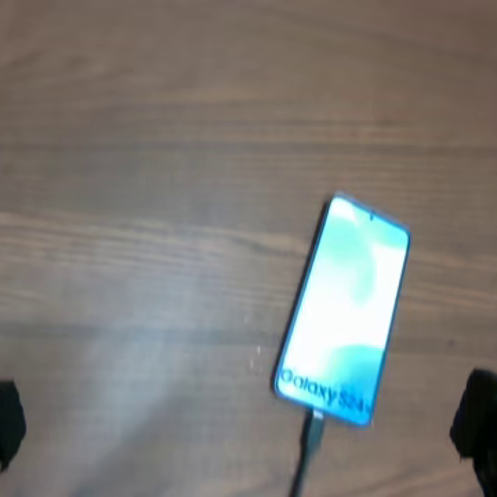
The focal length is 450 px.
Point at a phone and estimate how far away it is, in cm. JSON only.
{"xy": [330, 363], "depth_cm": 30.9}
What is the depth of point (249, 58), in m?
0.367
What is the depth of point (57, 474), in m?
0.253
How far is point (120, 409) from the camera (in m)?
0.271
